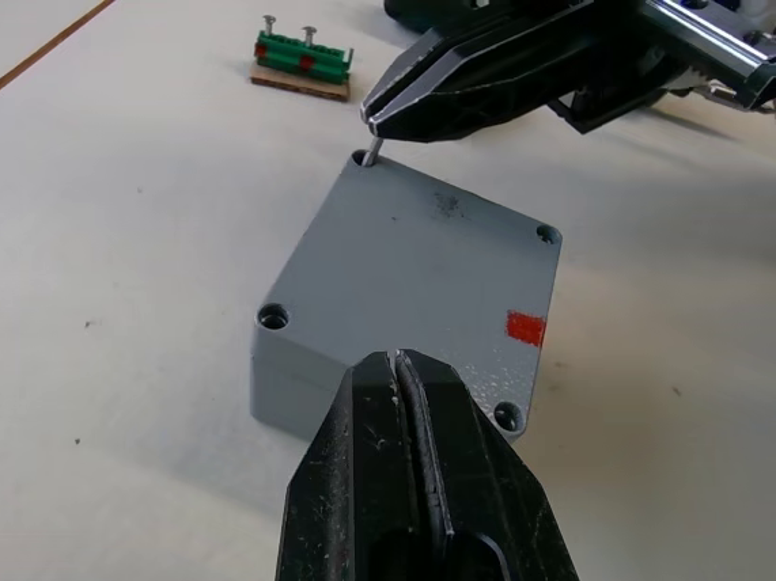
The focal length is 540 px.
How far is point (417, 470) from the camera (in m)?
0.066
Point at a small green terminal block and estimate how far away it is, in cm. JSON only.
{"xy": [302, 63], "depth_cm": 26.3}
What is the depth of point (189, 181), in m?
0.219
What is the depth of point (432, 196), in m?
0.165
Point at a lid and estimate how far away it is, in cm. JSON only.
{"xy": [421, 264], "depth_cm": 15.2}
